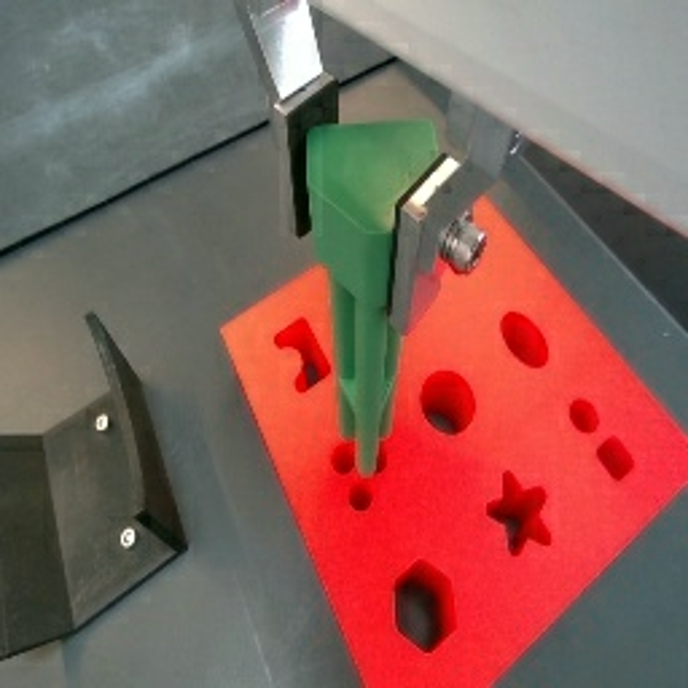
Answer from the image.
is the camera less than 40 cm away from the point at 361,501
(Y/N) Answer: Y
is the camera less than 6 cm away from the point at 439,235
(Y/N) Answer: N
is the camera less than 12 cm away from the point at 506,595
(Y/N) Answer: N
